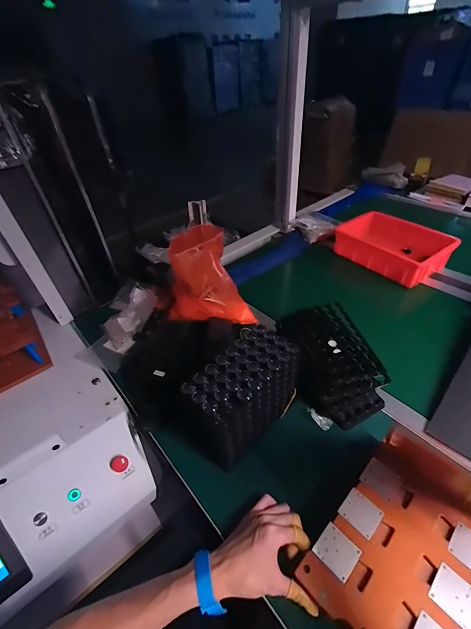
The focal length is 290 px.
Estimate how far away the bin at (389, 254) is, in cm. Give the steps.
Edges: (335, 230), (445, 266)
Actual size ≈ 36.9 cm
Apparent size = √((445 - 335)² + (266 - 230)²) = 116 px
Depth = focal length × actual size / apparent size = 290 × 36.9 / 116 = 92.2 cm
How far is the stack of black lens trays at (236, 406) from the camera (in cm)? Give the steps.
Edges: (287, 340), (193, 441)
Actual size ≈ 24.0 cm
Apparent size = √((287 - 193)² + (441 - 340)²) = 138 px
Depth = focal length × actual size / apparent size = 290 × 24.0 / 138 = 50.4 cm
